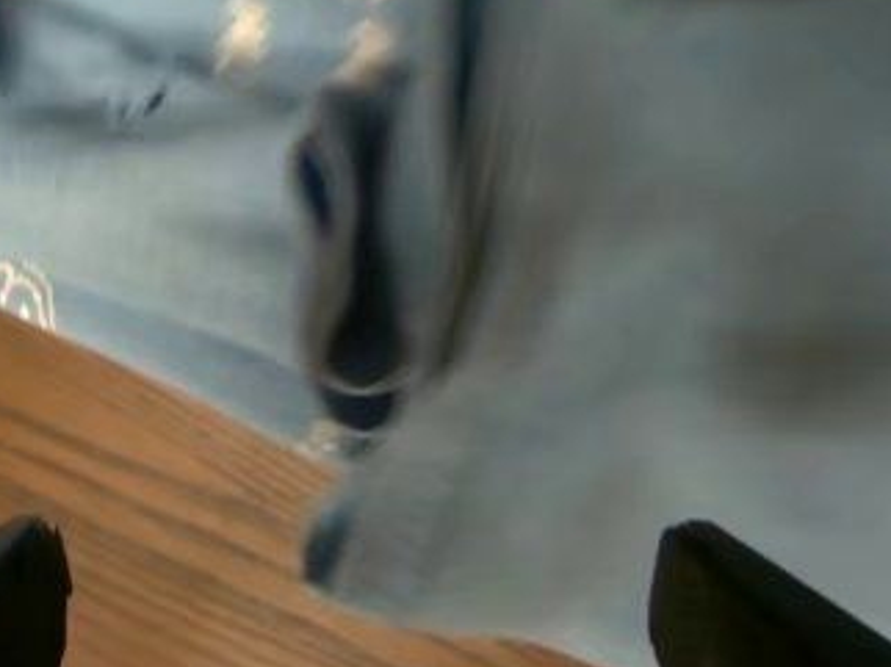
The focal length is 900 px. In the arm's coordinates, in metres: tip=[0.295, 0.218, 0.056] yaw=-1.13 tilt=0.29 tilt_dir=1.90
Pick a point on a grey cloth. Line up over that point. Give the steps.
Grey cloth: at (817, 278)
Going straight down, the gripper lands at: (442, 362)
Gap right in the picture ≈ 0.050 m
Gap up in the picture ≈ 0.015 m
Picture right, in the arm's axes = (cos(yaw), sin(yaw)) = (cos(-1.13), sin(-1.13)) = (0.427, -0.904)
Picture up, in the arm's axes = (-sin(yaw), cos(yaw)) = (0.904, 0.427)
Move = gap right · picture right + gap up · picture up = 0.050 · (0.427, -0.904) + 0.015 · (0.904, 0.427) = (0.035, -0.039) m
Goal = tip + move = (0.295, 0.218) + (0.035, -0.039) = (0.330, 0.179) m
Length of the move = √(0.035² + (-0.039)²) = 0.052 m
Already lined up (within 0.02 m)? 0.052 ≥ 0.02, so no
